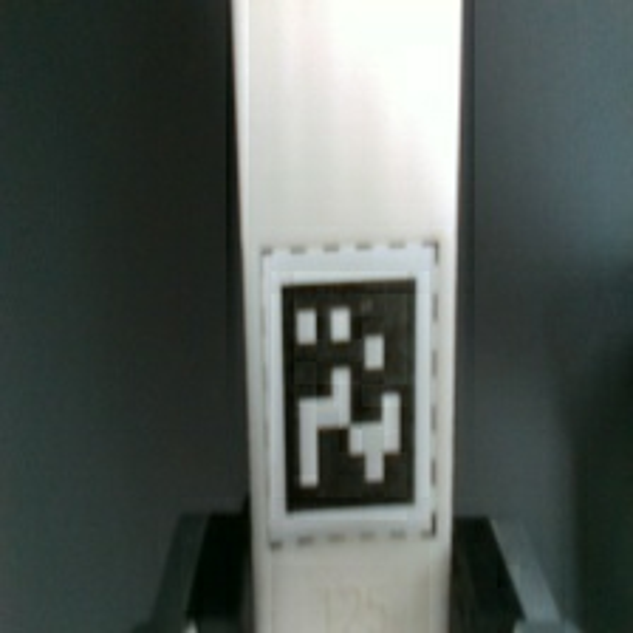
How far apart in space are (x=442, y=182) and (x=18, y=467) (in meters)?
0.14

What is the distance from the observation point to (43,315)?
0.14m

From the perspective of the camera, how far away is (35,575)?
5.95 inches

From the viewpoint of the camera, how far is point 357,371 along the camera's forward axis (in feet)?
0.24

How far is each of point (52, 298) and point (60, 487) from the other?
0.118 feet

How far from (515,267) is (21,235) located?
0.16 metres

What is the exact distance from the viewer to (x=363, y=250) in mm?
72

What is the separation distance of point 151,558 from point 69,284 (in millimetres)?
57

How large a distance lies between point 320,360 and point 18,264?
0.11m

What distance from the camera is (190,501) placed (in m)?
0.15

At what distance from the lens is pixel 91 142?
0.440 feet

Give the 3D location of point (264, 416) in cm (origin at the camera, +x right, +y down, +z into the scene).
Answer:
(-1.0, 1.0, 7.5)

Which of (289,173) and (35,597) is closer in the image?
(289,173)

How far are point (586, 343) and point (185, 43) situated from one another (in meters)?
0.14

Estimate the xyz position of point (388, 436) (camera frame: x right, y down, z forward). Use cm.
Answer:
(1.1, 1.2, 7.5)

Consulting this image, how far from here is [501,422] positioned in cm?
15.4

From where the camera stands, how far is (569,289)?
15.0cm

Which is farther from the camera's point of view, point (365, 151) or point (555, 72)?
point (555, 72)

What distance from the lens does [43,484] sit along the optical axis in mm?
147

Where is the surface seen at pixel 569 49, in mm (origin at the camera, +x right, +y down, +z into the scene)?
(78, -46, 140)

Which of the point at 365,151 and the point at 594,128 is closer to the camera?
the point at 365,151
